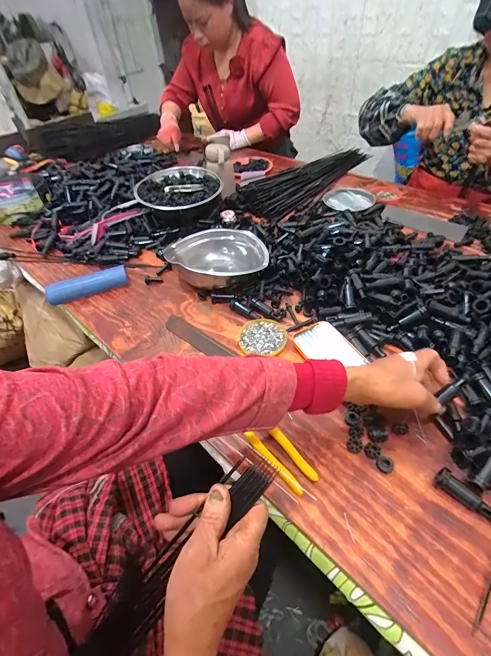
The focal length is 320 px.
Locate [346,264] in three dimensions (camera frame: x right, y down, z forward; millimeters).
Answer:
(201, -126, 644)

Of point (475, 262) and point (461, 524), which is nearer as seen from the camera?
point (461, 524)

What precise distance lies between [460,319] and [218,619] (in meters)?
0.518

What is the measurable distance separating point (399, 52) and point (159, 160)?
1.217 metres

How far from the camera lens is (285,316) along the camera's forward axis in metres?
0.610

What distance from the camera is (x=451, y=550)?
0.350 meters

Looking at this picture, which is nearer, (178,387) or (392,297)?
(178,387)

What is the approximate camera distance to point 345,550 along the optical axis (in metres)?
0.354

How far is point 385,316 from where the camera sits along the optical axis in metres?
0.571

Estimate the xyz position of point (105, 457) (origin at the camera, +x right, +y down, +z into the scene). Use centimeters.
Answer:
(-12.1, 11.3, 28.2)

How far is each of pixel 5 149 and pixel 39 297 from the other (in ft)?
2.455

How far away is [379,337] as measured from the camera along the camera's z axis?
0.545m

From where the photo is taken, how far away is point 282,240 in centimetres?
73.9

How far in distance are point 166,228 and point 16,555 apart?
0.740 m

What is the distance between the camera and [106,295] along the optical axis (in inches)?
27.51

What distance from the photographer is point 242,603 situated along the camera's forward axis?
0.418 meters

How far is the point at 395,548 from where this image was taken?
1.158ft

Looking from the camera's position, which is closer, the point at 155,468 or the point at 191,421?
the point at 191,421

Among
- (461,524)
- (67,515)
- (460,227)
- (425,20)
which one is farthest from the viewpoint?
(425,20)

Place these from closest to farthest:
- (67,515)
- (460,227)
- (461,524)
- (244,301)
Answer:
1. (461,524)
2. (67,515)
3. (244,301)
4. (460,227)

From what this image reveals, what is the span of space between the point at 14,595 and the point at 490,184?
4.137ft

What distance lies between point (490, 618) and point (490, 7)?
1.150m

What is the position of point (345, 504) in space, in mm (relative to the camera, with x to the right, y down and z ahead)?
(118, 209, 385)
